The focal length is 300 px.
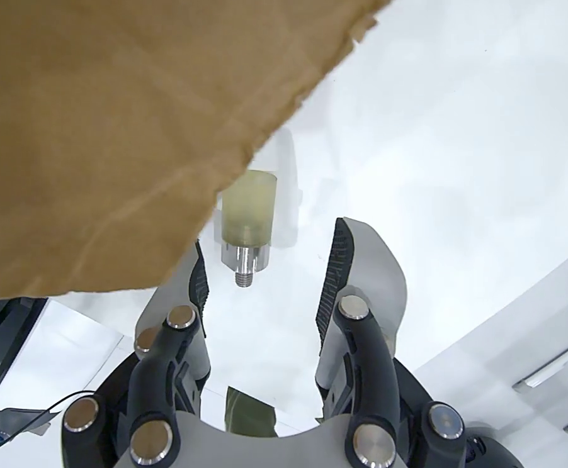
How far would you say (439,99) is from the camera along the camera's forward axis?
0.145 metres

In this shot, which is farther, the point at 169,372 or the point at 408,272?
the point at 408,272

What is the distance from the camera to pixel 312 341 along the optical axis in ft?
0.687

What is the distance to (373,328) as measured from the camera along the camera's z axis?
83 millimetres

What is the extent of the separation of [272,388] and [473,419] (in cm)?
169.6

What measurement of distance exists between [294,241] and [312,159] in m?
0.048

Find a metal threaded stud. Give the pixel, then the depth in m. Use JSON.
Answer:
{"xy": [245, 217], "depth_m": 0.142}

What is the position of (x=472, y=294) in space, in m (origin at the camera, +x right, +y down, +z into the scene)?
(0.128, 0.042, 0.204)

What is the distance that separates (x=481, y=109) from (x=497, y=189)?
49mm

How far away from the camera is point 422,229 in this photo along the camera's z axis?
178mm

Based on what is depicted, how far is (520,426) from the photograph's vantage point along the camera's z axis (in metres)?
1.502

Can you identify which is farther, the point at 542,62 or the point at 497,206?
the point at 497,206

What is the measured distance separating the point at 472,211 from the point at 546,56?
0.279 feet

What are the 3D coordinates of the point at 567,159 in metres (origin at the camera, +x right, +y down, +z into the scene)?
(0.164, -0.043, 0.167)

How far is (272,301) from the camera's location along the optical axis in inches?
7.57

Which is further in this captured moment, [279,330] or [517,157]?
[279,330]

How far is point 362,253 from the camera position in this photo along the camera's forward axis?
102 mm

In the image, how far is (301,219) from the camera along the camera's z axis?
0.167 metres
